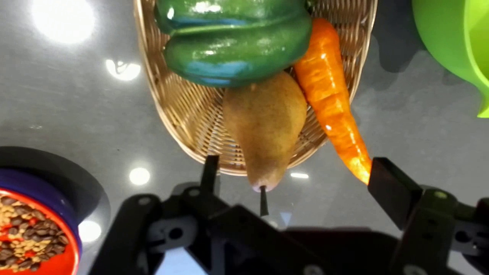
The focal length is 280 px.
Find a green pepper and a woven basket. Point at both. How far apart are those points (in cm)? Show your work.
Green pepper: at (240, 38), depth ≈ 14.8 cm
Woven basket: at (189, 102), depth ≈ 22.3 cm
Difference across the image ≈ 4.8 cm
Depth difference = 22.3 - 14.8 = 7.5 cm
Distance = sqrt(difference across the image^2 + depth difference^2) = sqrt(4.8^2 + 7.5^2) = 8.9 cm
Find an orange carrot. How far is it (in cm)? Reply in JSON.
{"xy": [318, 68], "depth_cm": 19.1}
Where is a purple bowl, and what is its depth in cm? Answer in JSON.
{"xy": [19, 181], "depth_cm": 22.0}
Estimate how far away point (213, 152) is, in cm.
22.9
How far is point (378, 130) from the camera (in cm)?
32.2
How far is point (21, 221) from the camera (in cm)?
25.3
